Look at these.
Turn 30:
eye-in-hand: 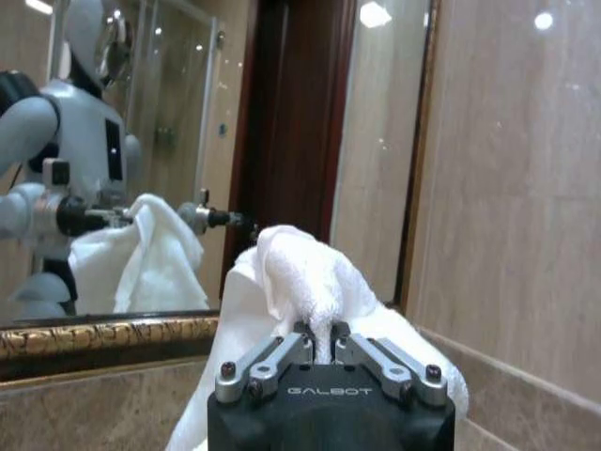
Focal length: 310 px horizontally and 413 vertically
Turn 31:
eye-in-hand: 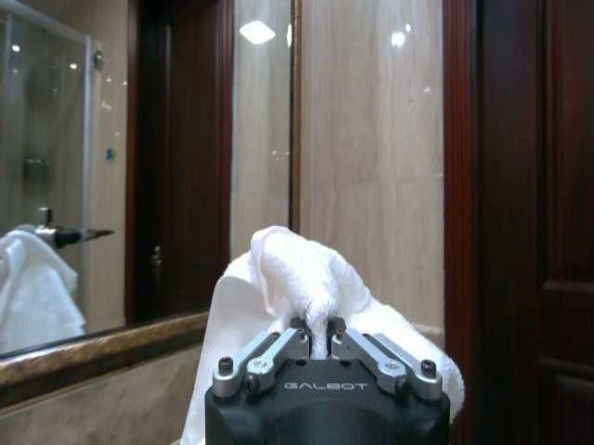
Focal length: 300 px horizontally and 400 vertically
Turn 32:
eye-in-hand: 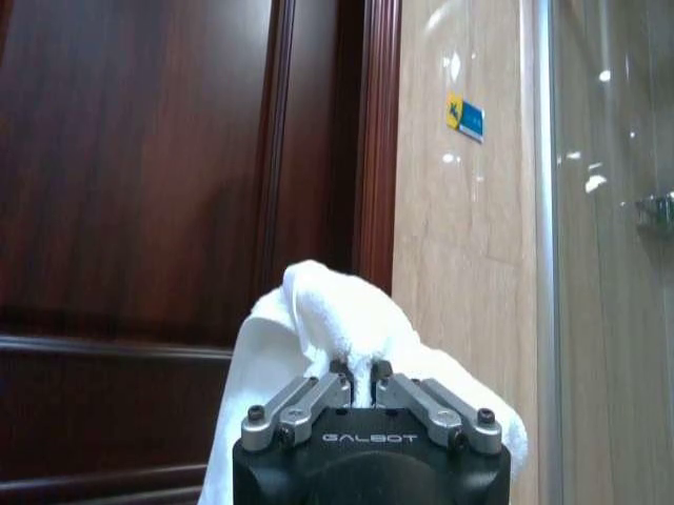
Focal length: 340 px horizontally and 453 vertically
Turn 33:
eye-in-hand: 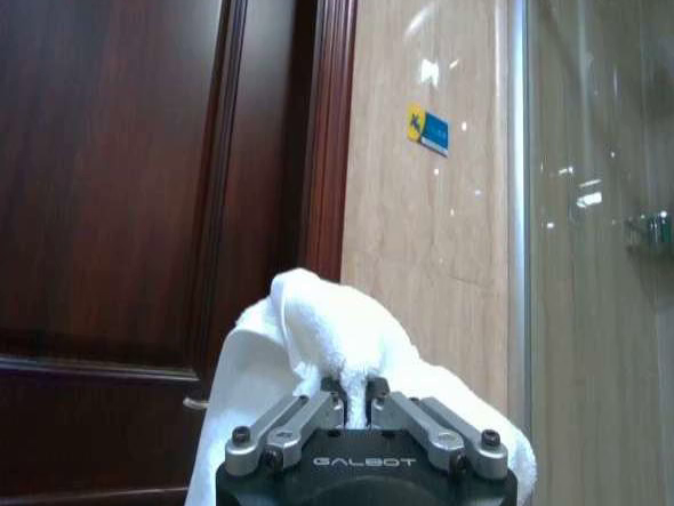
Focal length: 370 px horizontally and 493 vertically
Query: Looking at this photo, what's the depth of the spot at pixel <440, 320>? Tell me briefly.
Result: Roughly 31.9 inches.
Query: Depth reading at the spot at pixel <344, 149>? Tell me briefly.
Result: 28.0 inches.
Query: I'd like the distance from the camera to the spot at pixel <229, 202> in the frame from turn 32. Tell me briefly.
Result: Its depth is about 25.9 inches.
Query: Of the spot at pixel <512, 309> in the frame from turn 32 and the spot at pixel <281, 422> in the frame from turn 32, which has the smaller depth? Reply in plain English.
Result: The spot at pixel <281, 422> in the frame from turn 32, by the look of it.
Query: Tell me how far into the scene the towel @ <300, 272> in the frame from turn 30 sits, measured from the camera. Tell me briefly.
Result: I'd estimate 9.0 inches.
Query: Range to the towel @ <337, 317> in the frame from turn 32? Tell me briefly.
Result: I'd say 8.6 inches.
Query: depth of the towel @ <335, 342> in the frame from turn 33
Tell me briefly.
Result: 8.2 inches.
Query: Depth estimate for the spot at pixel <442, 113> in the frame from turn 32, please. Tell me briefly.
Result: It's roughly 30.9 inches from the lens.
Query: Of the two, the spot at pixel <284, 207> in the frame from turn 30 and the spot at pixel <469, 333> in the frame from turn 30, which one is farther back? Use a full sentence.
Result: That's the spot at pixel <284, 207> in the frame from turn 30.
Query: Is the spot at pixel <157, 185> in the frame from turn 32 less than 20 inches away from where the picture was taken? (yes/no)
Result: no
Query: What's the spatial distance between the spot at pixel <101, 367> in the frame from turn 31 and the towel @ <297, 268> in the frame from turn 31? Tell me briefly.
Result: Approximately 16.0 inches.
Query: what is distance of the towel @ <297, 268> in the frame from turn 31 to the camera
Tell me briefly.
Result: Approximately 8.6 inches.
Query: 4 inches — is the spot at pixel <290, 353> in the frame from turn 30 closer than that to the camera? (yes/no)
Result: no
